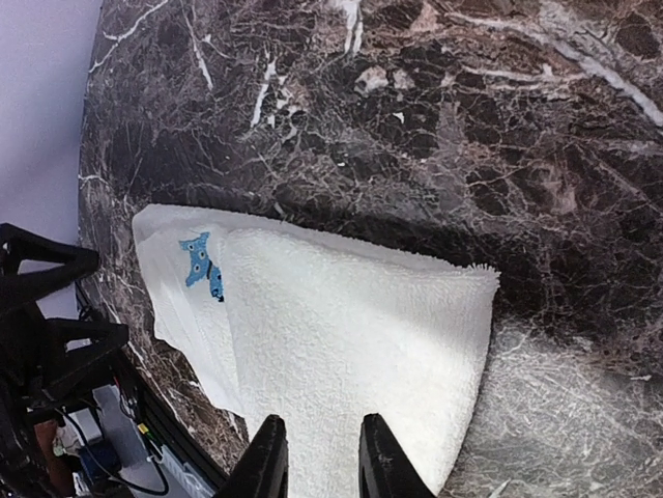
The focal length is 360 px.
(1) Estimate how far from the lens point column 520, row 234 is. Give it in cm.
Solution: 11.5 cm
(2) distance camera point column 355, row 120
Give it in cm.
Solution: 15.1 cm
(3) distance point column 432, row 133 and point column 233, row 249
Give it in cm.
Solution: 10.8 cm
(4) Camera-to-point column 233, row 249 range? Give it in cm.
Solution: 17.4 cm
